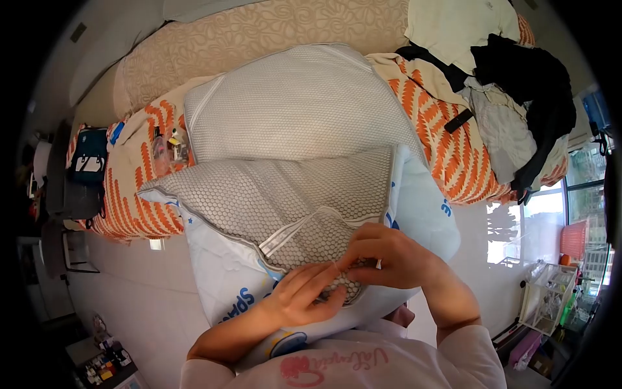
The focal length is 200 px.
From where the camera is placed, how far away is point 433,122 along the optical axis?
1.898 ft

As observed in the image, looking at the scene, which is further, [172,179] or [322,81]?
[322,81]

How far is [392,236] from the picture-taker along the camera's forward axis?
0.731 feet

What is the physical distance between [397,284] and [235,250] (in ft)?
0.862

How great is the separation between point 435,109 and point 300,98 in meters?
0.465

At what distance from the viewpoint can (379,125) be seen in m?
0.528

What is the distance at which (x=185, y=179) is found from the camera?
12.99 inches

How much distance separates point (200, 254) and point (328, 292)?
339 millimetres

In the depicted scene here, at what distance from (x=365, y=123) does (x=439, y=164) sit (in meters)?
0.282

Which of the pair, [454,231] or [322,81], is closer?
[454,231]

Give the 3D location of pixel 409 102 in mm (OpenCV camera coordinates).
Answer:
(311, -319, 550)

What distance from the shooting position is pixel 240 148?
522 millimetres

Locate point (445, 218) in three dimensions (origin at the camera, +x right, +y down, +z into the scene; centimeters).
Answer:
(32.4, 4.9, 42.0)

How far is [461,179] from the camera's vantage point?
0.592 metres

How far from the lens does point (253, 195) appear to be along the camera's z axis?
363 millimetres

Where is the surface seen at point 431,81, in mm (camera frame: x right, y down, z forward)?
(453, -460, 580)

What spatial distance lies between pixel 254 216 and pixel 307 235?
10.1cm

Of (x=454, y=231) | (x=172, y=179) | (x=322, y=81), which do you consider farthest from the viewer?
(x=322, y=81)

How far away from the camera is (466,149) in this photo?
580 mm

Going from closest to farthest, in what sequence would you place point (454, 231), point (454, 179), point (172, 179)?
point (172, 179)
point (454, 231)
point (454, 179)

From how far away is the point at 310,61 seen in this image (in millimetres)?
546

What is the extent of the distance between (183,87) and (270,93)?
433 mm

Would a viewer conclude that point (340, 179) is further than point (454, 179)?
No
